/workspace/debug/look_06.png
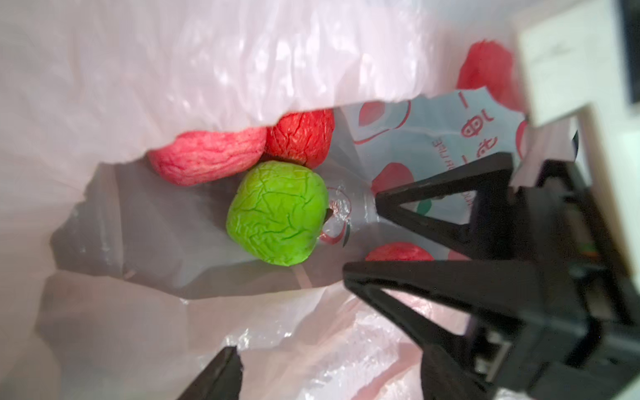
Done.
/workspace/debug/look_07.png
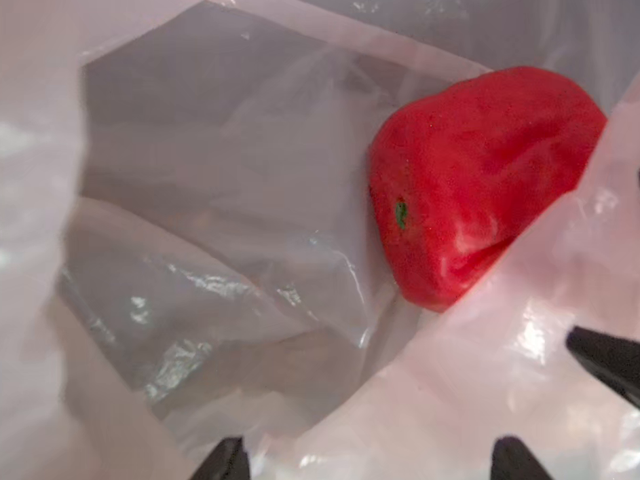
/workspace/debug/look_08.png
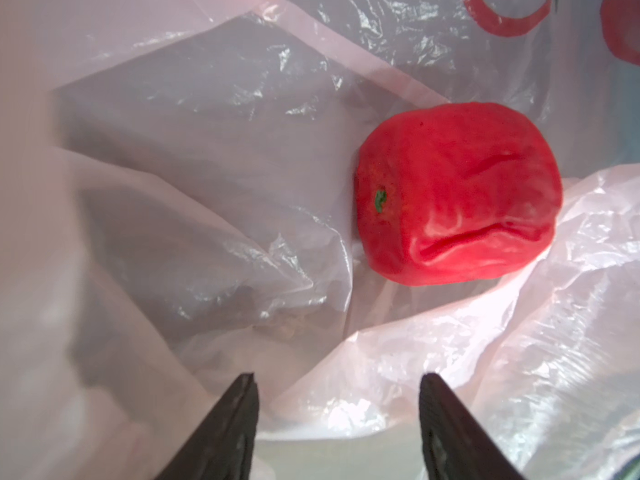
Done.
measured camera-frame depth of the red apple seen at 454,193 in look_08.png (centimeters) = 8
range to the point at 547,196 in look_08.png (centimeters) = 9
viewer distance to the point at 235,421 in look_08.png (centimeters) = 8
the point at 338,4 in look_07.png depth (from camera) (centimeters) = 15
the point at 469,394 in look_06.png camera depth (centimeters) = 7
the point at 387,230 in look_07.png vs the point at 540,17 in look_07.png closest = point at 387,230 in look_07.png
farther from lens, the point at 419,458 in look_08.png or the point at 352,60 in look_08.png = point at 419,458 in look_08.png
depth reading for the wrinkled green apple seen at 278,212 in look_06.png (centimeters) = 15
